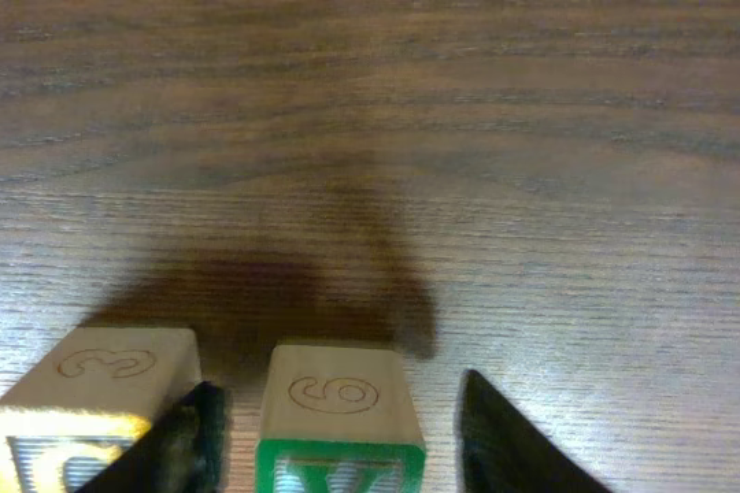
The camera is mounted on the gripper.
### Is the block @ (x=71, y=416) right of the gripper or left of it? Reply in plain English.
Left, no doubt.

